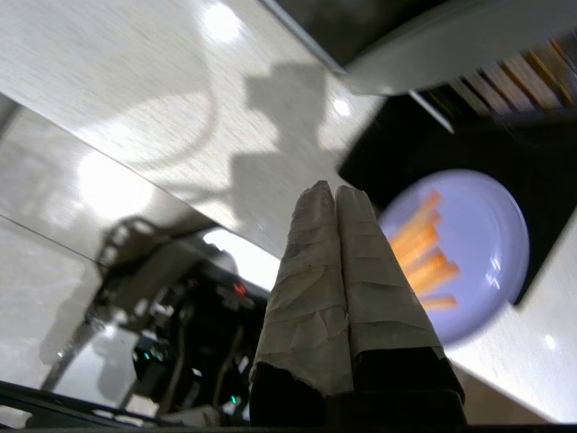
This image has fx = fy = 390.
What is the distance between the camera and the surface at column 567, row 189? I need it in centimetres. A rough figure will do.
48 cm
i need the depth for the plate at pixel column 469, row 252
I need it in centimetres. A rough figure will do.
45 cm
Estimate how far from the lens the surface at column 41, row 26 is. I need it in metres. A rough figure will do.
0.31 m
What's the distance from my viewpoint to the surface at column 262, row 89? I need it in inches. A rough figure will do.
14 in
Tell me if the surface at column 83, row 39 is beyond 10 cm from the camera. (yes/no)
yes
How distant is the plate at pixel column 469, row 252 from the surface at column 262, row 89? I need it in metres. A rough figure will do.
0.30 m
